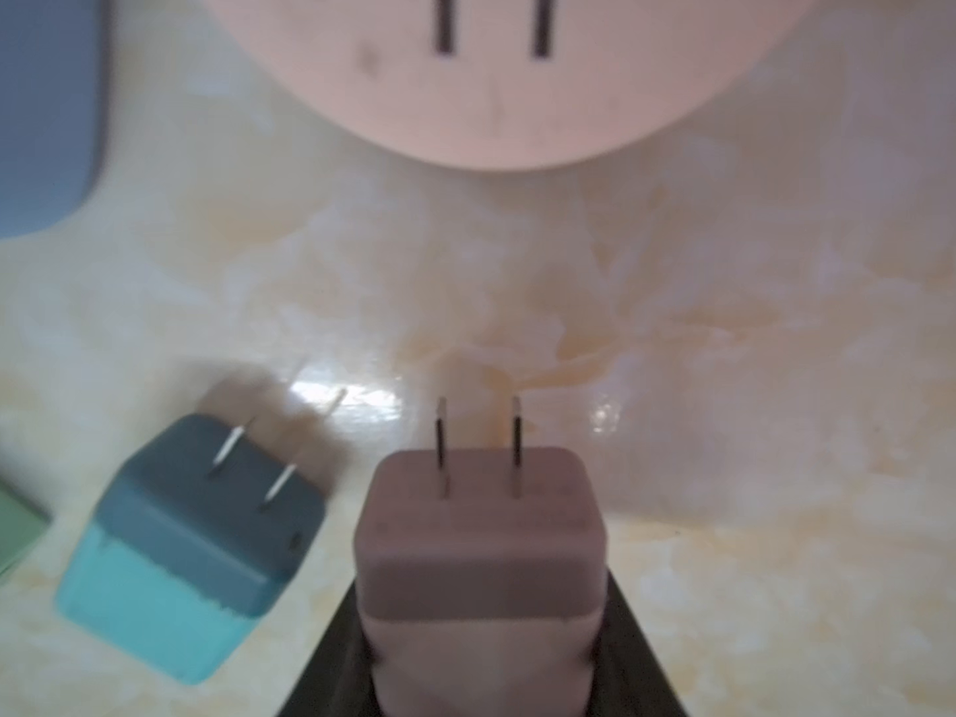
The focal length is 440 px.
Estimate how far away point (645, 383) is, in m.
0.104
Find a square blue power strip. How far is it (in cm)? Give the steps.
Pixel: (198, 535)
Edges: (104, 495), (277, 598)
Span in the image = sqrt((277 - 104)**2 + (598 - 495)**2) = 201 px
Actual span ~ 3.9 cm
Distance from the camera = focal length * actual span / span in the image = 440 * 3.9 / 201 = 8.5 cm
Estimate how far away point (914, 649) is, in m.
0.127
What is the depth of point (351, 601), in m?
0.082
